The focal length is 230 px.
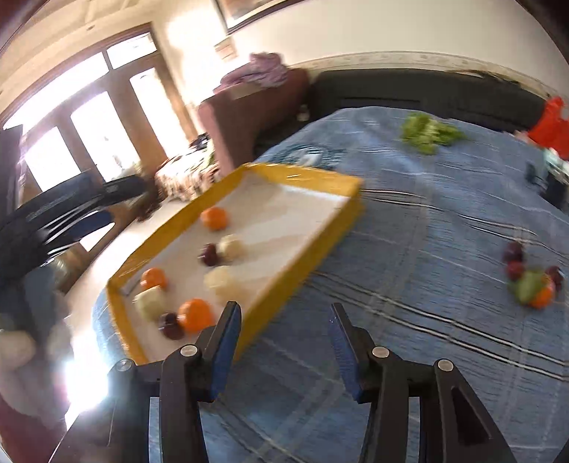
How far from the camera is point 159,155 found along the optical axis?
270.0 centimetres

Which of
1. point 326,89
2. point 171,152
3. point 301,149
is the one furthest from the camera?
point 171,152

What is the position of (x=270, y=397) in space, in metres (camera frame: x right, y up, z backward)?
(-0.011, -0.129, -0.143)

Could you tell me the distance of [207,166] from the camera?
1.702 meters

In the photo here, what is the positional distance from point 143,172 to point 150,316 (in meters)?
3.108

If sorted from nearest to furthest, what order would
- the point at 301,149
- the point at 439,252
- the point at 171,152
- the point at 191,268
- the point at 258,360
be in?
the point at 258,360, the point at 439,252, the point at 191,268, the point at 301,149, the point at 171,152

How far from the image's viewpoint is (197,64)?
216.8cm

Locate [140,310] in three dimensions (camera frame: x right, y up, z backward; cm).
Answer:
(-16.3, -8.6, -20.7)

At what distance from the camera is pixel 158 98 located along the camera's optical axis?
8.007 ft

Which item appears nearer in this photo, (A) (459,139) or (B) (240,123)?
(A) (459,139)

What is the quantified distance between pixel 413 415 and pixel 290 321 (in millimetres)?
135

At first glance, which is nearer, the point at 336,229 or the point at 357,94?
the point at 336,229

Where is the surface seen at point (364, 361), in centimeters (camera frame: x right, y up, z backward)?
(2.7, -4.4, -6.4)

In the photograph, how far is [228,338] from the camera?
0.286 ft

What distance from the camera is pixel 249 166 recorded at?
396 millimetres

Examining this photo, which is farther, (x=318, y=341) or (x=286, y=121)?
(x=286, y=121)

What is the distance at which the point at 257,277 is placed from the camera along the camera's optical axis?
0.241 metres

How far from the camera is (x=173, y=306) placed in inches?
9.28

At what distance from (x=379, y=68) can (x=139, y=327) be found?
73.48 inches

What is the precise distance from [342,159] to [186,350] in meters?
0.387

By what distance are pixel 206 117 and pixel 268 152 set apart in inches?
38.95

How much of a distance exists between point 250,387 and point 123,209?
3143 mm

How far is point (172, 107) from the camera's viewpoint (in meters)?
2.641
